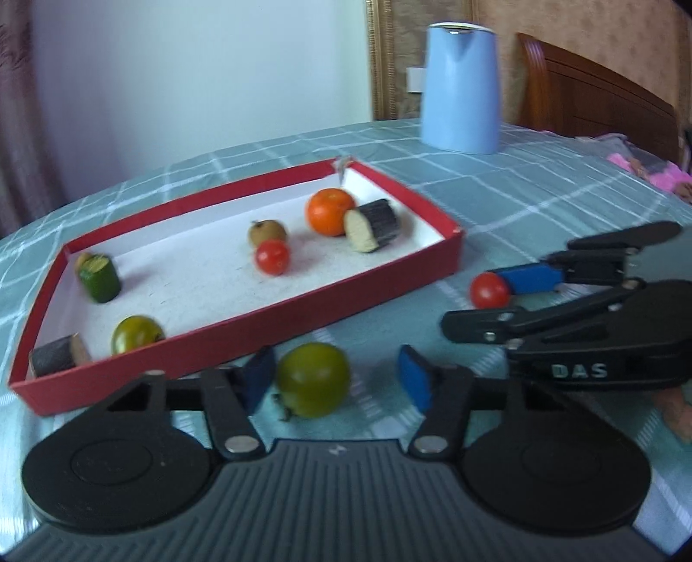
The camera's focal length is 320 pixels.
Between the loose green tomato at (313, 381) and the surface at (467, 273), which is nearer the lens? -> The loose green tomato at (313, 381)
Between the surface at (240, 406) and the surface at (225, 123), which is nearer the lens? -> The surface at (240, 406)
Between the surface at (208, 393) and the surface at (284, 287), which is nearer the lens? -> The surface at (208, 393)
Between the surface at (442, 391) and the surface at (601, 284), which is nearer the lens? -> The surface at (442, 391)
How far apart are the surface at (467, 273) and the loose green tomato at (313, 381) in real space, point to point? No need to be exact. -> ~15 centimeters
